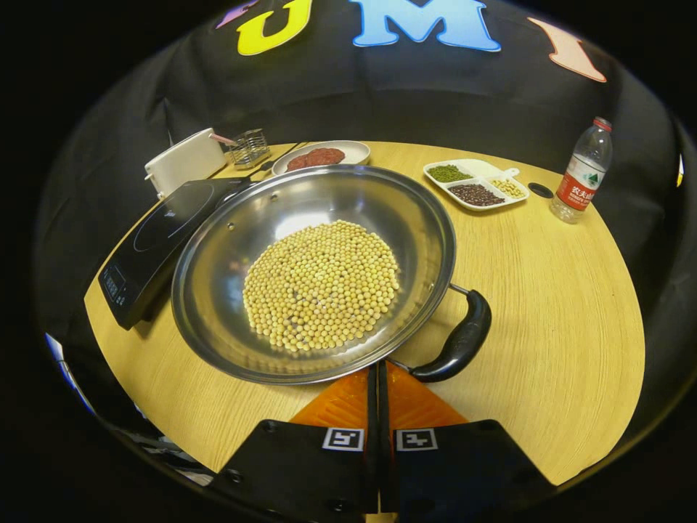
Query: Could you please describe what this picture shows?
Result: A gripper is at a wooden table holding a metal wok of round yellow beans, with a black cooktop, a white toaster-like appliance, dishes of beans and a plastic bottle around it, against a dark backdrop with colourful letters.
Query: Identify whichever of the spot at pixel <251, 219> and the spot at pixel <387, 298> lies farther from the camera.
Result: The spot at pixel <251, 219>.
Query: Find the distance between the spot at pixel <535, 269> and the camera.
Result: 0.205 m.
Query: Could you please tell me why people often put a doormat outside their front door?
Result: It lets people wipe dirt and moisture off their shoes before going inside.
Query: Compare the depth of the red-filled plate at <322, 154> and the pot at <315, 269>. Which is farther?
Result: The red-filled plate.
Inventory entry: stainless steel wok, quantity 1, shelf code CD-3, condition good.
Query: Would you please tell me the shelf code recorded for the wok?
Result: Shelf code CD-3
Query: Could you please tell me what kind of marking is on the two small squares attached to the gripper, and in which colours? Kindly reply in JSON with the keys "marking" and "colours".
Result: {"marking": "square fiducial-style tag pattern", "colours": ["black", "white"]}
